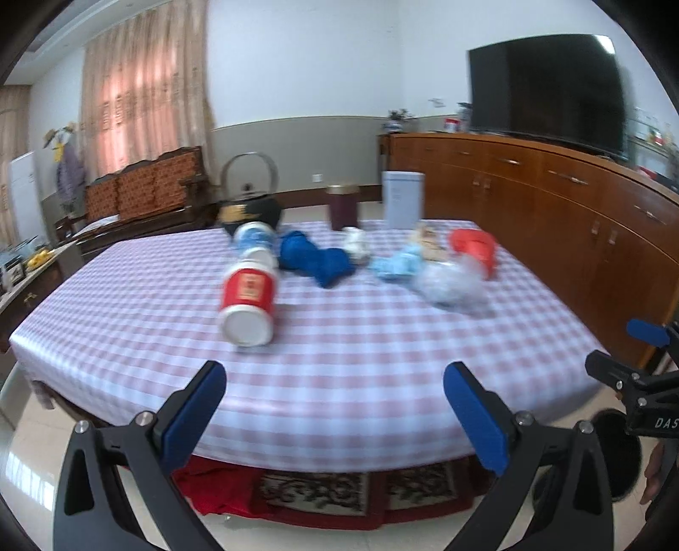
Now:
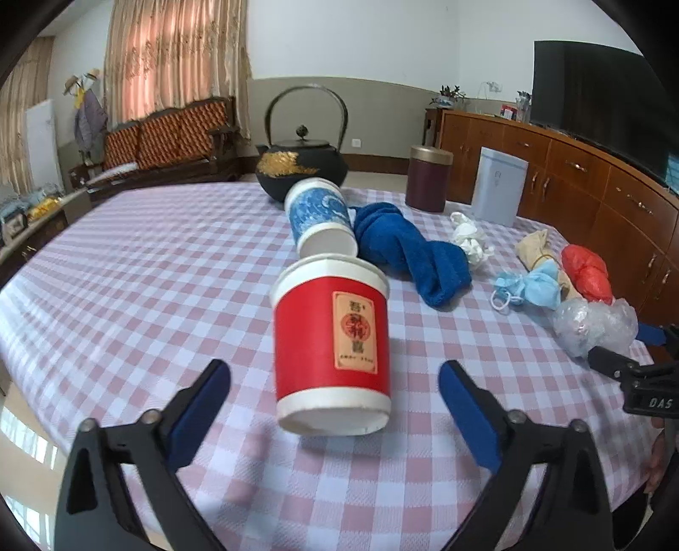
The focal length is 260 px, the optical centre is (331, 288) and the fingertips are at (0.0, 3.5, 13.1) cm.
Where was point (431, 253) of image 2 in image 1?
[322, 256]
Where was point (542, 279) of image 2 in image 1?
[402, 257]
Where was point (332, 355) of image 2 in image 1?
[238, 295]
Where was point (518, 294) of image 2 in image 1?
[387, 271]
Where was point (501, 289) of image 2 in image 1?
[376, 270]
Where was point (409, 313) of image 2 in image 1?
[304, 292]
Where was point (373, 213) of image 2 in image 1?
[287, 238]
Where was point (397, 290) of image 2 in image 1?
[299, 281]
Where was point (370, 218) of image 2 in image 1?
[284, 241]
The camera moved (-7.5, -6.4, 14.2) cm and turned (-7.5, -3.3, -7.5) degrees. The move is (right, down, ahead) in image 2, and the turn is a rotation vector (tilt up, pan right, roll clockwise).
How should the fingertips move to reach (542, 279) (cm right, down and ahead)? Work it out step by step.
Same point in image 1: (402, 257)
Lens distortion: too large to triangulate
Estimated depth: about 18.9 cm
Right of the camera: about 20.3 cm
Down from the camera: about -0.9 cm
Offset = (right, down, depth) - fingertips = (20.3, -0.9, 18.9) - (0.0, 3.5, 13.1) = (20.3, -4.4, 5.8) cm
If I closed now, would that point be between the fingertips? no
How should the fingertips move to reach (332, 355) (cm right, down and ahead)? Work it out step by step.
Same point in image 1: (238, 295)
Lens distortion: small
With the camera's turn undone = (238, 295) rotated by (7.5, 3.3, 7.5) degrees = (256, 250)
Shift in y = 250 - 355 = -105 px
Pixels from centre = 250 - 288 = -38 px
Depth = (focal length * move down - pixels from centre * move ahead) / shift = (260 * (-6.4) - (-38) * 14.2) / (-105) = (-1664 - (-539.6)) / (-105) = -1124.4 / (-105) = 10.7 cm
Right of the camera = (x - centre x) * depth / focal length = (332 - 331) * 10.7 / 260 = 0.0 cm
Down from the camera = (y - centre y) * depth / focal length = (355 - 288) * 10.7 / 260 = 2.8 cm
Offset = (right, down, depth) - fingertips = (0.0, 2.8, 10.7) - (0.0, 3.5, 13.1) = (0.0, -0.7, -2.4) cm
If I closed now, would that point be between the fingertips? maybe
